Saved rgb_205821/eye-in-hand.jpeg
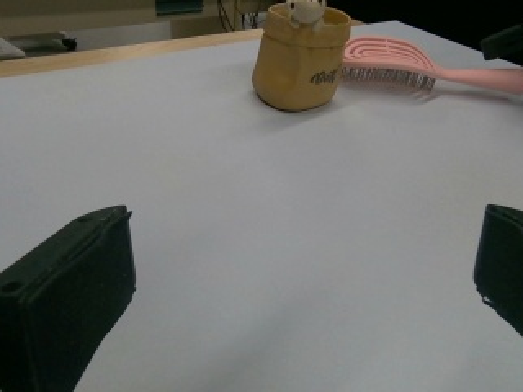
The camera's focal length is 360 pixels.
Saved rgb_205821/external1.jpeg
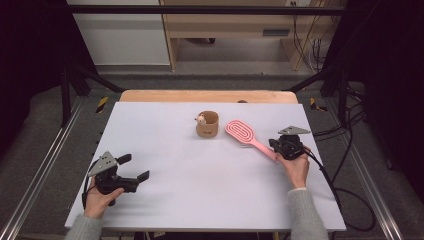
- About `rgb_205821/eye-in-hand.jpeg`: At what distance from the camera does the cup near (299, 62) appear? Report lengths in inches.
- 12 in.
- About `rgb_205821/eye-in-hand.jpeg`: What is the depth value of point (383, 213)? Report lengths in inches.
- 9 in.
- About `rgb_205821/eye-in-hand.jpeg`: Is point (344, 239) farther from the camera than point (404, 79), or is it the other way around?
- Point (404, 79).
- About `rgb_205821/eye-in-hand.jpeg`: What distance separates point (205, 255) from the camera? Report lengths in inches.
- 8 in.
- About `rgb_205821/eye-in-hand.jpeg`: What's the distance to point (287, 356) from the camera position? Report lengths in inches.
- 6 in.
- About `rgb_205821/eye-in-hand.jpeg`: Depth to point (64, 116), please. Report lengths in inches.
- 11 in.
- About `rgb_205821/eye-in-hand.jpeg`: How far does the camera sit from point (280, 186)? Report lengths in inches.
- 10 in.
